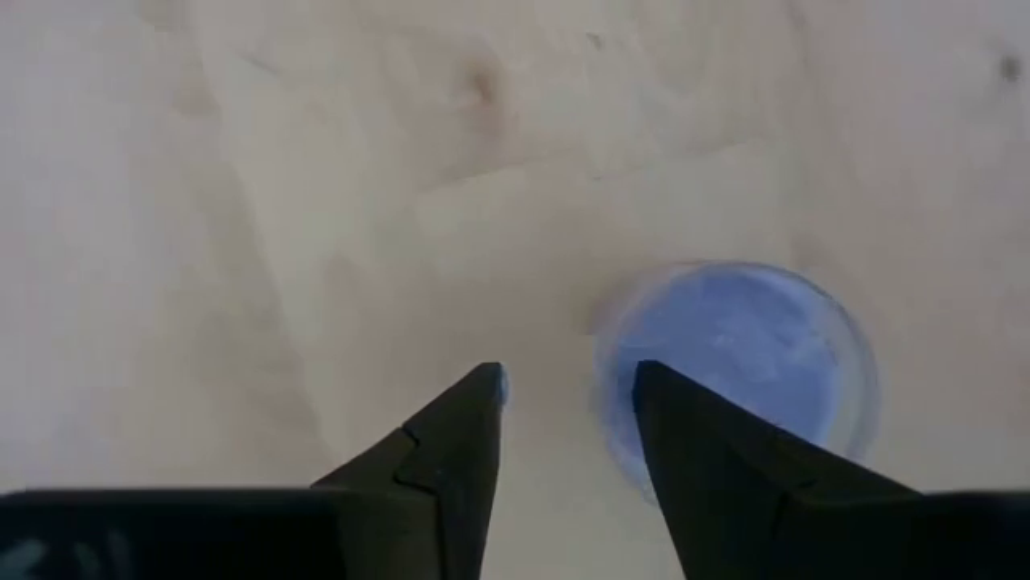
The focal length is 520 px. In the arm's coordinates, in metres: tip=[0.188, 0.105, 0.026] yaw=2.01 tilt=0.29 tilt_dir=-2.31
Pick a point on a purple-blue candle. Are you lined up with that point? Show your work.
Purple-blue candle: at (741, 355)
Where the gripper would land: (570, 346)
Error right in the picture ≈ 0.046 m
Error up in the picture ≈ -0.001 m
Picture right, in the arm's axes = (cos(yaw), sin(yaw)) = (cos(2.01), sin(2.01)) = (-0.425, 0.905)
Picture up, in the arm's axes = (-sin(yaw), cos(yaw)) = (-0.905, -0.425)
Move = error right * picture right + error up * picture up = 0.046 * (-0.425, 0.905) + (-0.001) * (-0.905, -0.425) = (-0.019, 0.042) m
Target = tip + move = (0.188, 0.105) + (-0.019, 0.042) = (0.169, 0.147) m
Length of the move = sqrt((-0.019)^2 + 0.042^2) = 0.046 m
Lined up (within 0.02 m)? 0.046 >= 0.02, so no
